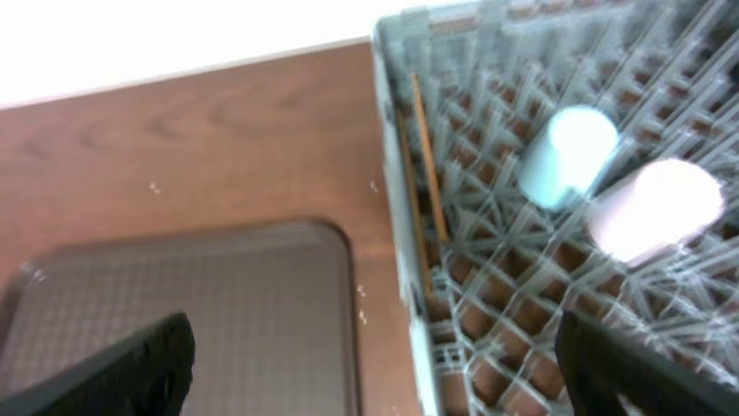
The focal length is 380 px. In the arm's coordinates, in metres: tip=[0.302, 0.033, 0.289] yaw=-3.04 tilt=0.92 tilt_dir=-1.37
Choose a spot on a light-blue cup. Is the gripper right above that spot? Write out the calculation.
Light-blue cup: pixel (567, 156)
Spot straight below the gripper: (407, 387)
Error right in the image ≈ 0.150 m
Error up in the image ≈ 0.177 m
Image right, in the arm's axes = (cos(yaw), sin(yaw)) = (cos(-3.04), sin(-3.04)) = (-0.995, -0.101)
Image up, in the arm's axes = (-sin(yaw), cos(yaw)) = (0.101, -0.995)
Move = error right × image right + error up × image up = 0.150 × (-0.995, -0.101) + 0.177 × (0.101, -0.995) = (-0.131, -0.191) m
New position = tip + move = (0.302, 0.033) + (-0.131, -0.191) = (0.171, -0.158) m
Length of the move = √((-0.131)² + (-0.191)²) = 0.232 m
Lined up (within 0.02 m)? 0.232 ≥ 0.02, so no
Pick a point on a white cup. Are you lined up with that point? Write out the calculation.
White cup: pixel (652, 208)
Spot straight below the gripper: (407, 387)
Error right in the image ≈ 0.204 m
Error up in the image ≈ 0.124 m
Image right, in the arm's axes = (cos(yaw), sin(yaw)) = (cos(-3.04), sin(-3.04)) = (-0.995, -0.101)
Image up, in the arm's axes = (-sin(yaw), cos(yaw)) = (0.101, -0.995)
Move = error right × image right + error up × image up = 0.204 × (-0.995, -0.101) + 0.124 × (0.101, -0.995) = (-0.190, -0.144) m
New position = tip + move = (0.302, 0.033) + (-0.190, -0.144) = (0.112, -0.111) m
Length of the move = √((-0.190)² + (-0.144)²) = 0.238 m
Lined up (within 0.02 m)? 0.238 ≥ 0.02, so no
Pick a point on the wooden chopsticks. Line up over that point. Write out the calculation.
Wooden chopsticks: pixel (432, 177)
Spot straight below the gripper: (407, 387)
Error right in the image ≈ 0.038 m
Error up in the image ≈ 0.214 m
Image right, in the arm's axes = (cos(yaw), sin(yaw)) = (cos(-3.04), sin(-3.04)) = (-0.995, -0.101)
Image up, in the arm's axes = (-sin(yaw), cos(yaw)) = (0.101, -0.995)
Move = error right × image right + error up × image up = 0.038 × (-0.995, -0.101) + 0.214 × (0.101, -0.995) = (-0.016, -0.217) m
New position = tip + move = (0.302, 0.033) + (-0.016, -0.217) = (0.286, -0.184) m
Length of the move = √((-0.016)² + (-0.217)²) = 0.218 m
Lined up before the move (within 0.02 m)? 0.218 ≥ 0.02, so no
